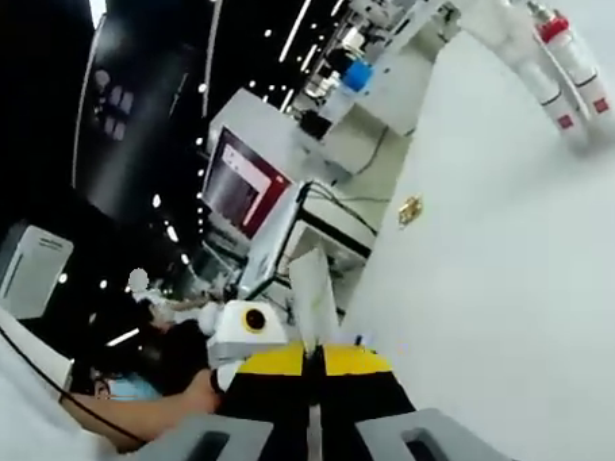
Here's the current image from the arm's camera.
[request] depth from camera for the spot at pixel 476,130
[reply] 430 mm
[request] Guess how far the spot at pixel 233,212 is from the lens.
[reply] 853 mm
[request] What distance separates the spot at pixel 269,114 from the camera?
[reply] 4537 mm
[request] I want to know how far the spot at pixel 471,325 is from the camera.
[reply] 254 mm
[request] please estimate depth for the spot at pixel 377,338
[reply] 392 mm
